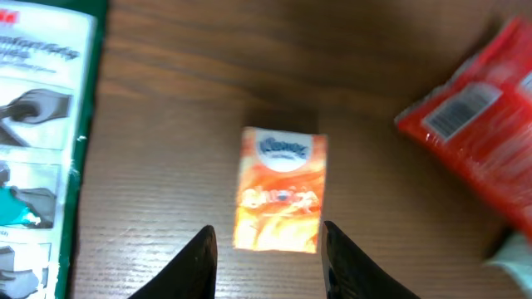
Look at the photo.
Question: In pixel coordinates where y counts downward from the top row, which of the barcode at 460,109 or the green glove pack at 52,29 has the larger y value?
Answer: the barcode

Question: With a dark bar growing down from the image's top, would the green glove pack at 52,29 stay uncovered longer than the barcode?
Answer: no

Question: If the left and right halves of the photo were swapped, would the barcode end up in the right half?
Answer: no

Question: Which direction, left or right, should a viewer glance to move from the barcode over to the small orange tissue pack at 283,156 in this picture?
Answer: left

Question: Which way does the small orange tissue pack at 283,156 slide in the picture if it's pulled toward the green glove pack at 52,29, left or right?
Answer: left

